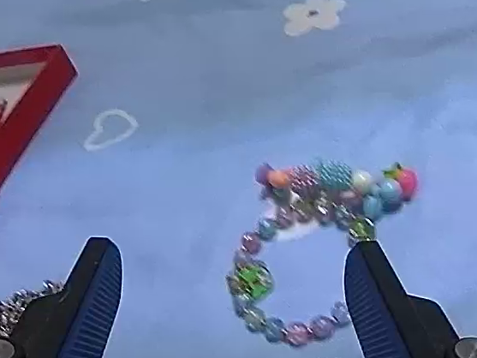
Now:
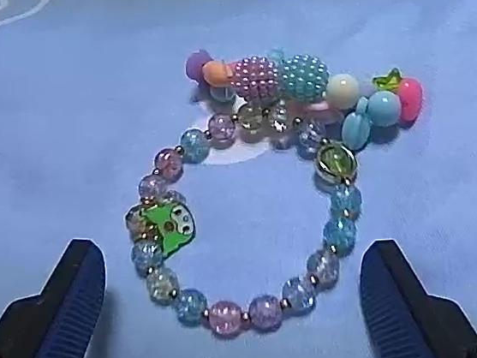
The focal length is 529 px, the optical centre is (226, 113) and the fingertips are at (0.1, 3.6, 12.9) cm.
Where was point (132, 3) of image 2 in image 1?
[204, 127]
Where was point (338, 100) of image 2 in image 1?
[360, 189]
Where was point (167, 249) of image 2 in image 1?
[256, 297]
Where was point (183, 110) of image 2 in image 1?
[257, 205]
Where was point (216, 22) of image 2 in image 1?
[270, 138]
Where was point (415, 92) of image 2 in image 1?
[411, 178]
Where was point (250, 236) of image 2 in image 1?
[308, 283]
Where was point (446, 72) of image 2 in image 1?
[434, 160]
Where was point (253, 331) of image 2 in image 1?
[315, 339]
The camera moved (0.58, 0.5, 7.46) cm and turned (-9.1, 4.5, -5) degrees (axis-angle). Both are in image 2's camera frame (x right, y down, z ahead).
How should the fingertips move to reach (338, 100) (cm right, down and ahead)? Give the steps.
Match in image 1: (360, 189)
Lens distortion: too large to triangulate
Depth ≈ 14.1 cm
Right of the camera = (x - centre x) * depth / focal length = (338 - 226) * 14.1 / 529 = 3.0 cm
Down from the camera = (y - centre y) * depth / focal length = (100 - 113) * 14.1 / 529 = -0.3 cm
From the fingertips = (right, down, depth) - fingertips = (3.0, -0.3, 14.1) - (0.1, 3.6, 12.9) = (2.9, -3.9, 1.2) cm
Between the fingers? no
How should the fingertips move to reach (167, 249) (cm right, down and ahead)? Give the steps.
Match in image 1: (256, 297)
Lens distortion: too large to triangulate
Depth ≈ 13.4 cm
Right of the camera = (x - centre x) * depth / focal length = (167 - 226) * 13.4 / 529 = -1.5 cm
Down from the camera = (y - centre y) * depth / focal length = (249 - 113) * 13.4 / 529 = 3.4 cm
From the fingertips = (right, down, depth) - fingertips = (-1.5, 3.4, 13.4) - (0.1, 3.6, 12.9) = (-1.6, -0.2, 0.5) cm
Between the fingers? yes
